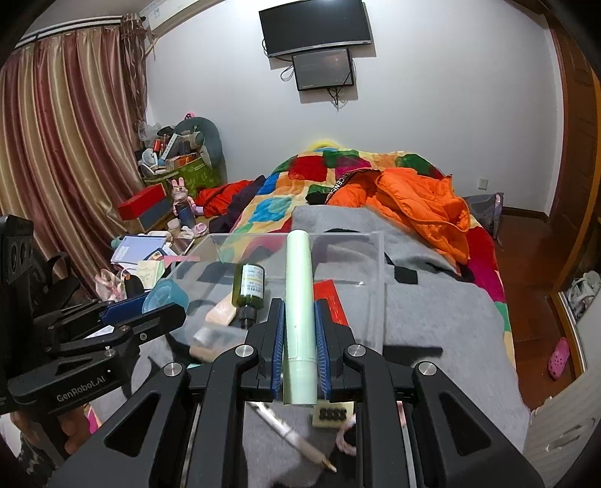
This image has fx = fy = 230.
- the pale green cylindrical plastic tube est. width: 14 mm
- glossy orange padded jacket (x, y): x=417, y=199
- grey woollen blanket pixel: x=443, y=323
